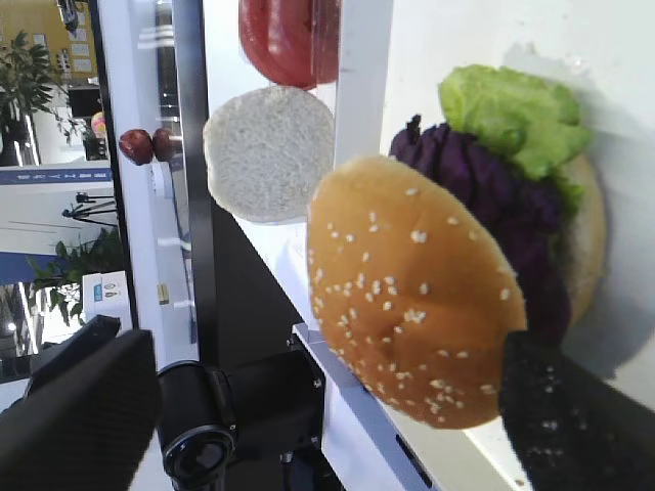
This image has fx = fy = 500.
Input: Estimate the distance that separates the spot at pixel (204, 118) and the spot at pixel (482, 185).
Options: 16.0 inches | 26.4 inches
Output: 26.4 inches
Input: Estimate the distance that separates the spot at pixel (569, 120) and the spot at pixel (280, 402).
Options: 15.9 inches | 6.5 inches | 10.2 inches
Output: 15.9 inches
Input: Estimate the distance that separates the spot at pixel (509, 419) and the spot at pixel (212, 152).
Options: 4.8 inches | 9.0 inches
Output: 9.0 inches
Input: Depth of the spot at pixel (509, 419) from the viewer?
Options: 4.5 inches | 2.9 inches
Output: 4.5 inches
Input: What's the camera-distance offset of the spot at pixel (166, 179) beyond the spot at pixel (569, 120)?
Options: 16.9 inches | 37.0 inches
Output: 37.0 inches
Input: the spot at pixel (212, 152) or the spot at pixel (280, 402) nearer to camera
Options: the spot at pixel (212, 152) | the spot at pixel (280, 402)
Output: the spot at pixel (212, 152)
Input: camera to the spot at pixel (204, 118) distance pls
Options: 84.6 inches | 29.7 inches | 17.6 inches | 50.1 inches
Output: 29.7 inches
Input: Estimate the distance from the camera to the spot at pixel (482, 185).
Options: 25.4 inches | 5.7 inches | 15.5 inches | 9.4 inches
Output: 5.7 inches
